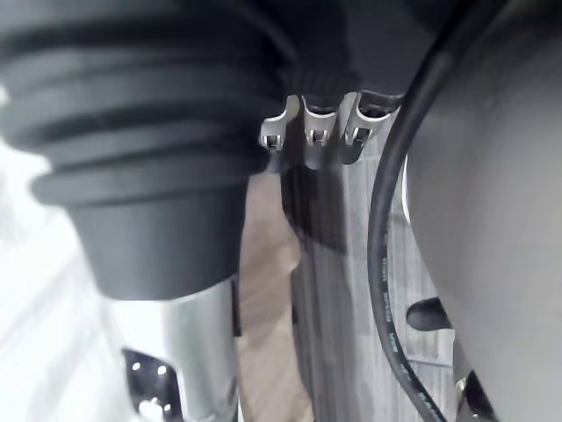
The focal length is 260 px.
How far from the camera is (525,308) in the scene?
0.229 ft

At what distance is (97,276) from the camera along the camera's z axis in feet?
0.216

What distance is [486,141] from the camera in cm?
8.1

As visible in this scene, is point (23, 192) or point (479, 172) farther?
point (23, 192)

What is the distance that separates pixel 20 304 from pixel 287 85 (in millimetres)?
207

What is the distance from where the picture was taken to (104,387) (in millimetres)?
198

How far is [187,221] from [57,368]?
7.84 inches

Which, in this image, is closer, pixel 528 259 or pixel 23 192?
pixel 528 259

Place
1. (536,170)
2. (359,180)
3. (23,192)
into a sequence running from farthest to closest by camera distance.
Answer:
(359,180) > (23,192) > (536,170)

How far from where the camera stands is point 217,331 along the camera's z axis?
0.265ft

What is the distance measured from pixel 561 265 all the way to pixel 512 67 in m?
0.057

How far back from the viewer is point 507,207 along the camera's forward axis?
7.3 cm

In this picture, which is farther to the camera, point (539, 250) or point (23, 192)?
point (23, 192)

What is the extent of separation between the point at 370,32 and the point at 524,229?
0.069 m

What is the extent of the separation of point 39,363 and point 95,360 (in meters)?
0.033

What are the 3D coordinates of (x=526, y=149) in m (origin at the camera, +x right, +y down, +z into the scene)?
(0.066, -0.018, 0.069)

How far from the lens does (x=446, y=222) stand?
99mm

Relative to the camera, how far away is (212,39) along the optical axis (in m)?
0.048

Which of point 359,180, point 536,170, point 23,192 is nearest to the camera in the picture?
point 536,170

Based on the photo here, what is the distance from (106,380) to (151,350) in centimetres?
18.3

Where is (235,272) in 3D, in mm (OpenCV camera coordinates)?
(-13, 17, 87)

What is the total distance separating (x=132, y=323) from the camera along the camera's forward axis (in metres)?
0.066

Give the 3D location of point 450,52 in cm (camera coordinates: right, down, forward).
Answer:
(4.6, -4.4, 6.9)
